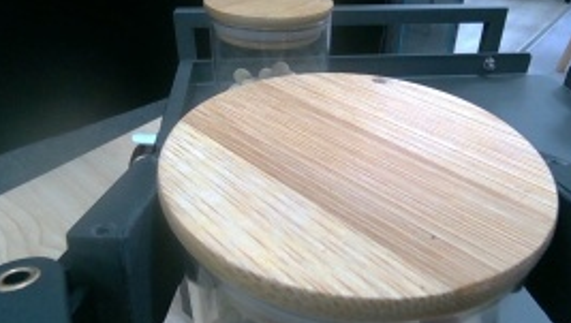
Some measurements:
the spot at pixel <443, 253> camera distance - 62 mm
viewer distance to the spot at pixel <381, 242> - 63 mm
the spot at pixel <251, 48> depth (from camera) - 229 mm
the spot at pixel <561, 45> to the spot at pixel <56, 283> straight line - 2969 mm
